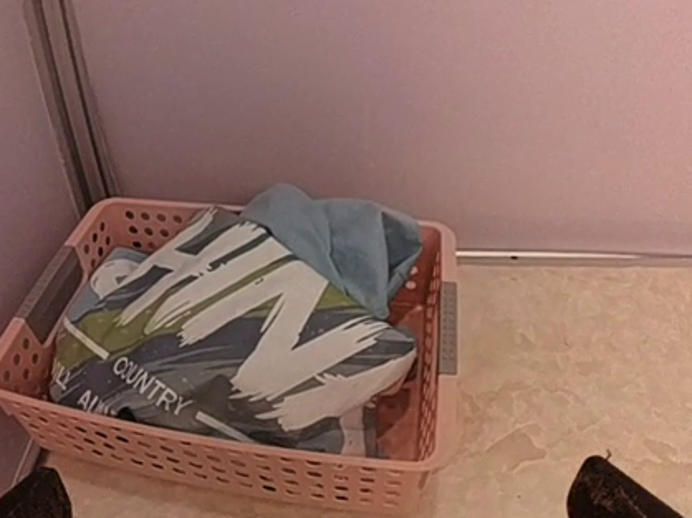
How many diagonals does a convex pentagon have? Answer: Five diagonals
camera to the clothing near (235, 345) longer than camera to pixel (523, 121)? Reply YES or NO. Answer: NO
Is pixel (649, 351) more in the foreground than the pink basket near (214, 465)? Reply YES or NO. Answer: NO
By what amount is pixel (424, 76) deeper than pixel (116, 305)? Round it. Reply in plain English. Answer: From the camera, pixel (424, 76) is more distant than pixel (116, 305) by 3 inches.
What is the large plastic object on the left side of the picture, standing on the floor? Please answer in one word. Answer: Basket
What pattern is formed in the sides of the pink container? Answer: Rows of small holes
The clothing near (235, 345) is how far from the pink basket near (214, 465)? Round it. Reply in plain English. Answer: The clothing near (235, 345) lies at a distance from the pink basket near (214, 465) of about 3 inches.
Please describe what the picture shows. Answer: A pink plastic basket holding a garment printed with large white letters and a light blue cloth stands on a beige floor against pale panels.
